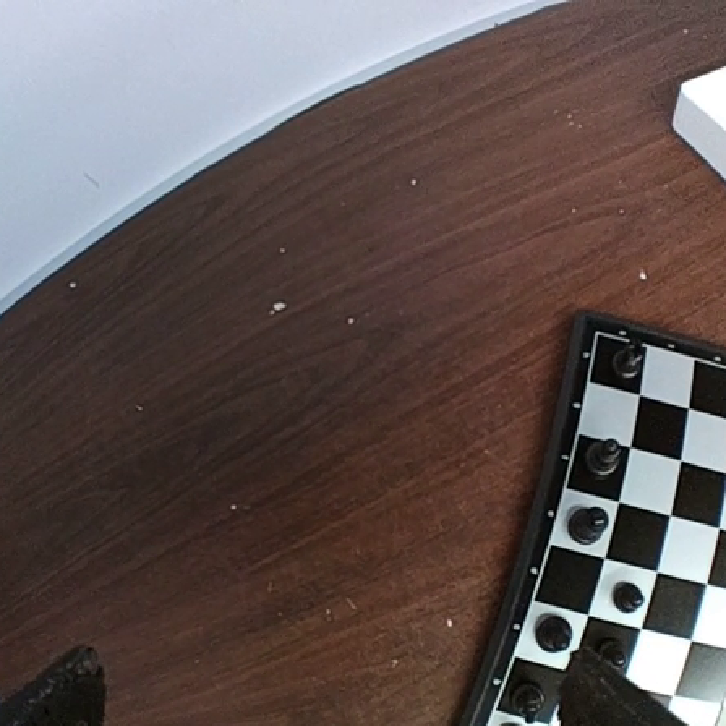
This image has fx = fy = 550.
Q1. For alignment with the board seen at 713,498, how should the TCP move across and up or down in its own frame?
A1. 21.2 cm to the right, then 6.2 cm down

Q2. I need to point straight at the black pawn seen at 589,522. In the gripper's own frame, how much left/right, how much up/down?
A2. 13.6 cm to the right, then 7.7 cm down

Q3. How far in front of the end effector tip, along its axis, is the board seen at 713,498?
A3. 14.3 cm

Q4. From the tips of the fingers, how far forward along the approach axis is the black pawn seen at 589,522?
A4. 15.1 cm

